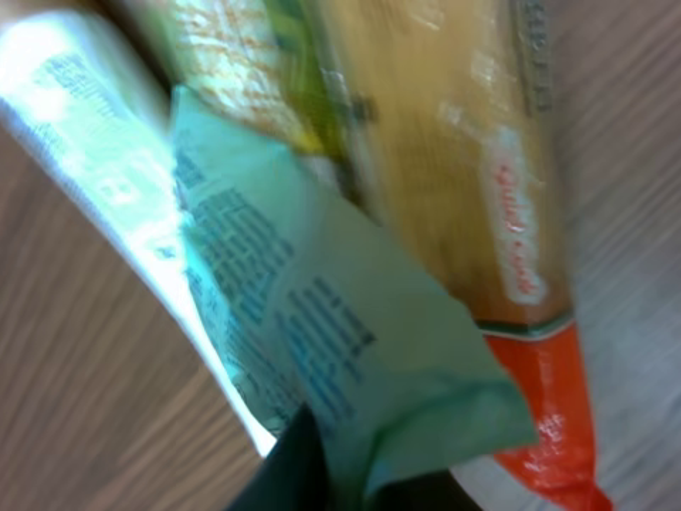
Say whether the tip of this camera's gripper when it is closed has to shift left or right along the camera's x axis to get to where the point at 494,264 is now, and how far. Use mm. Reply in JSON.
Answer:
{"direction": "right", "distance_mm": 45}

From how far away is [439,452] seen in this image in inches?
2.66

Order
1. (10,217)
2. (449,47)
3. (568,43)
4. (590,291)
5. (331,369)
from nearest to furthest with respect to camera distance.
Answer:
(331,369), (449,47), (568,43), (590,291), (10,217)

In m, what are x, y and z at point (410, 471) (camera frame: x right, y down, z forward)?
(0.010, 0.030, 0.063)

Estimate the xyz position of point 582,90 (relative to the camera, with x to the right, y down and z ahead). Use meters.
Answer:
(0.092, -0.063, 0.172)

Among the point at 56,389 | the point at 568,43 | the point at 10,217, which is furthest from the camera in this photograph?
the point at 56,389

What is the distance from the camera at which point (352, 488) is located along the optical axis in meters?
0.07

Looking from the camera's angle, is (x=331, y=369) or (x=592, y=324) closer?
(x=331, y=369)

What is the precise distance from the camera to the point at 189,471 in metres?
0.24

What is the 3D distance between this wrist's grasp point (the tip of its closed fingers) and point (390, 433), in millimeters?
28

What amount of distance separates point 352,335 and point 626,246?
0.16 metres

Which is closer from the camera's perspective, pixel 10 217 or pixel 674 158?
pixel 674 158

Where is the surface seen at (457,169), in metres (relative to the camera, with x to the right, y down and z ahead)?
(0.036, -0.026, 0.140)

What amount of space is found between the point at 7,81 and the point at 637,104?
0.733 ft

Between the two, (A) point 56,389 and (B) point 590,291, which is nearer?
(B) point 590,291

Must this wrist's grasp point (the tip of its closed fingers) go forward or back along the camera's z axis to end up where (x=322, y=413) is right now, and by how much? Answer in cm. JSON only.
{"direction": "back", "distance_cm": 2.0}

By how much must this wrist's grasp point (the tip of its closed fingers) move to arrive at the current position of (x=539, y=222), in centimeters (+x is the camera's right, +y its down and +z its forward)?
(5.9, -4.5, 4.5)

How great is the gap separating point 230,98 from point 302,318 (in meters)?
0.08

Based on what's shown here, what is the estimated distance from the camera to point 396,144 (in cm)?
14.6

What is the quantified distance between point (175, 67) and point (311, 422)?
4.58 inches

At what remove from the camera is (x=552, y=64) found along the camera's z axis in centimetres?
17.1

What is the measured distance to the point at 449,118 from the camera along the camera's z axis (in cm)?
13.6

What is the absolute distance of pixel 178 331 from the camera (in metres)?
0.22

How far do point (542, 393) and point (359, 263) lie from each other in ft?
0.29

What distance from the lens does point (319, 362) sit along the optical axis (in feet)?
0.26

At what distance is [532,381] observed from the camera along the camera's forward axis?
0.14 metres

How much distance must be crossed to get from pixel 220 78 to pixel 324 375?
98 mm
